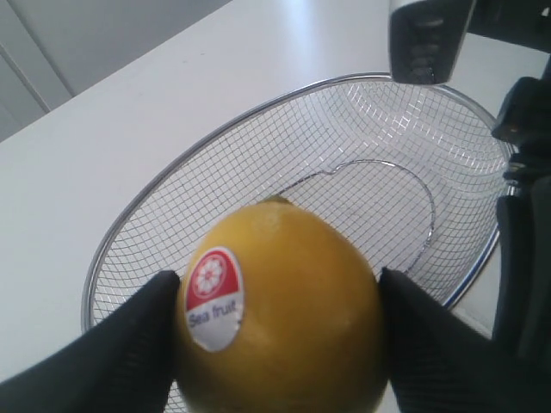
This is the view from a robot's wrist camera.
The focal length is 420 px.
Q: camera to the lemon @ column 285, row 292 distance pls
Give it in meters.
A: 0.090 meters.
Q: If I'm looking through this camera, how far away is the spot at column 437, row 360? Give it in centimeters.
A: 8.1 centimeters.
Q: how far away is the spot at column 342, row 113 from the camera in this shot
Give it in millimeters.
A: 364 millimeters.
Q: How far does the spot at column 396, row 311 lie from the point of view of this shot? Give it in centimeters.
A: 10.2 centimeters.
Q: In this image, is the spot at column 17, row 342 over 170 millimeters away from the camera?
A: Yes.
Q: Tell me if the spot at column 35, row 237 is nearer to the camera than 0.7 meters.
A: Yes.
